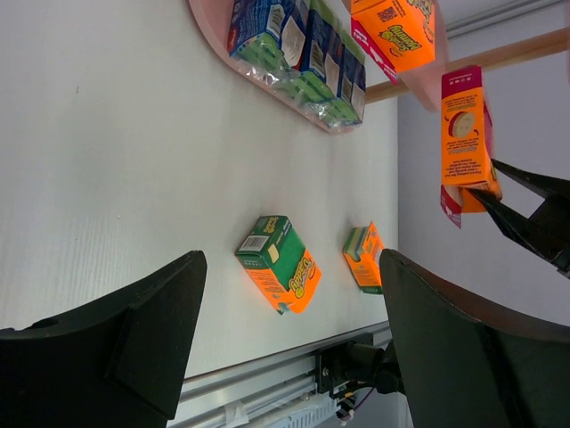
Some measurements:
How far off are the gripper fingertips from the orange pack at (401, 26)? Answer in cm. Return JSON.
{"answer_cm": 25.7}
